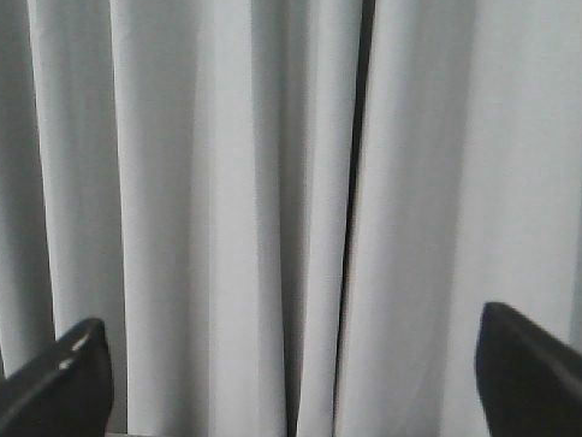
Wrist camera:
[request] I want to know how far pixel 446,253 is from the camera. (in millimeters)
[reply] About 663 millimeters from the camera.
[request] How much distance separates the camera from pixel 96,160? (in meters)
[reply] 0.677 meters or so.
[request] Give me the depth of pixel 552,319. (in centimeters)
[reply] Its depth is about 62.3 centimeters.
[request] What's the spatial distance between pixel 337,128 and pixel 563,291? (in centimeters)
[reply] Looks like 28.3 centimeters.
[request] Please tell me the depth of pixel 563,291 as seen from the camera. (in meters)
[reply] The depth is 0.612 meters.
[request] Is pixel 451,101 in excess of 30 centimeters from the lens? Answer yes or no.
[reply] Yes
